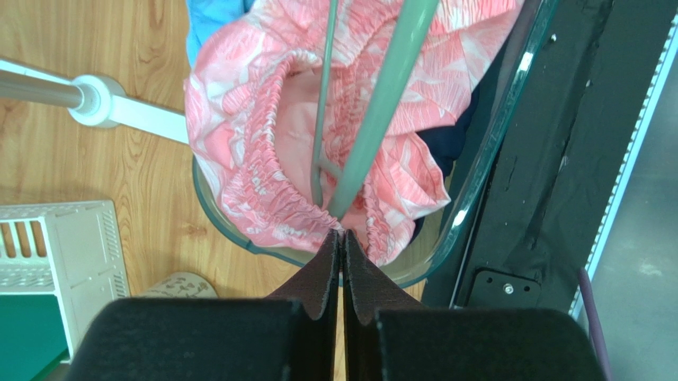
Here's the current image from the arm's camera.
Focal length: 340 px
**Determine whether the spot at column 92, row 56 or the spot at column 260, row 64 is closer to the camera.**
The spot at column 260, row 64

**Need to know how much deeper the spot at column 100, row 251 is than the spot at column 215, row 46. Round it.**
About 19 centimeters

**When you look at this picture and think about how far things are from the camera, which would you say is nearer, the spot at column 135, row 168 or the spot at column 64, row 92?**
The spot at column 64, row 92

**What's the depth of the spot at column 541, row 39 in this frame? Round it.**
About 26 centimeters

